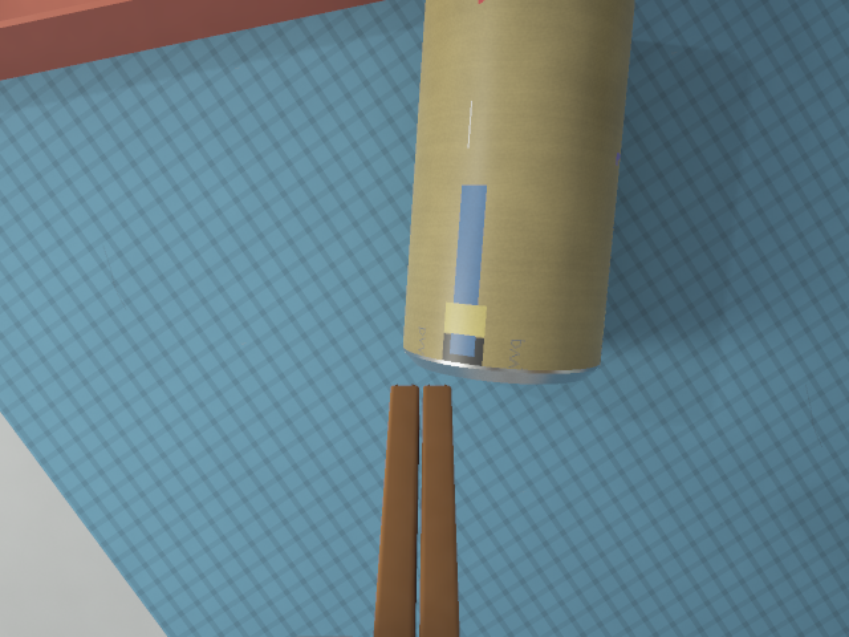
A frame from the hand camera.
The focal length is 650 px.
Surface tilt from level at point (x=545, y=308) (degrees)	13 deg
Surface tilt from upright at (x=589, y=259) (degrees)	50 deg
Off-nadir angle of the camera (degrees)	6 deg
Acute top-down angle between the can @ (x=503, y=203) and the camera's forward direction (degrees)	3 deg
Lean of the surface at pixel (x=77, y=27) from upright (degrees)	0 deg
